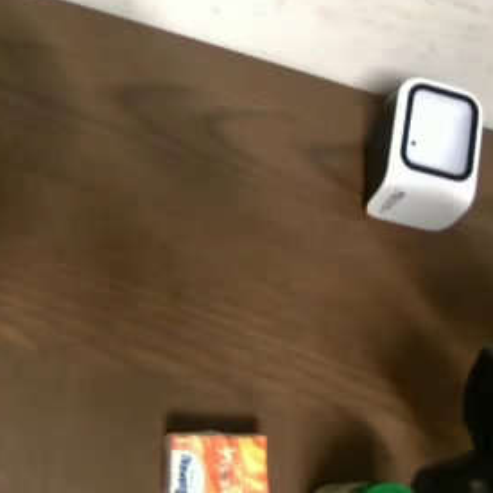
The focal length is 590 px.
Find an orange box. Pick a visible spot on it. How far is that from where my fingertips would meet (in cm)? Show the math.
Where the fingertips would meet: pixel (179, 377), depth ≈ 9.5 cm
Orange box: pixel (219, 463), depth ≈ 40.4 cm
Ahead = object depth − fingertip depth = 40.4 − 9.5 = 30.9 cm
Right of the fingertips ≈ 2.5 cm
Down from the fingertips ≈ 17.0 cm
Straight-line distance = √(ahead² + right² + down²) = √(30.9² + 2.5² + 17.0²) = 35.4 cm
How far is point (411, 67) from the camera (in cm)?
61.0
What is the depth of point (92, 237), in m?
0.50
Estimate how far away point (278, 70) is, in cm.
63.6
